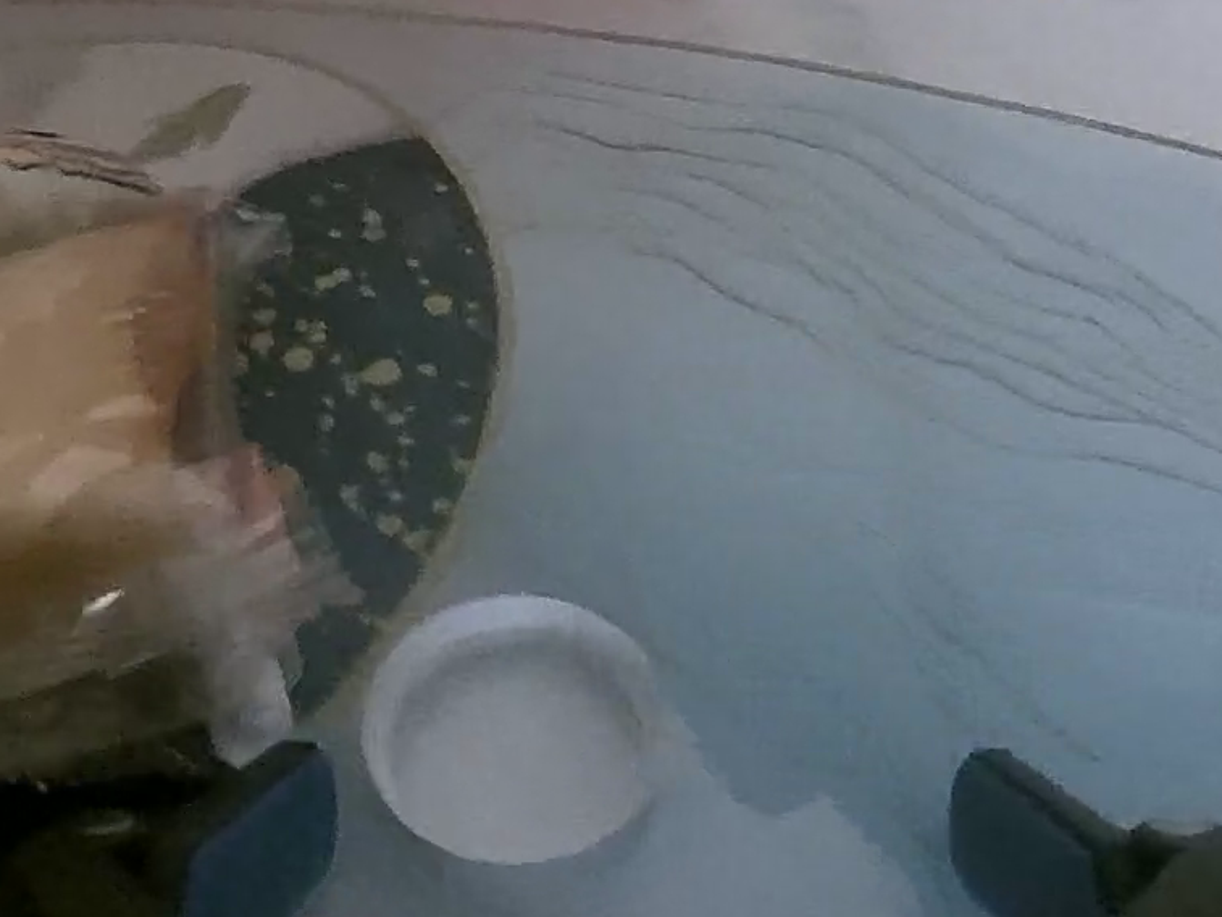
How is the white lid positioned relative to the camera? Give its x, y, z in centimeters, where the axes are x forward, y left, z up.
(16.7, 1.9, -3.7)

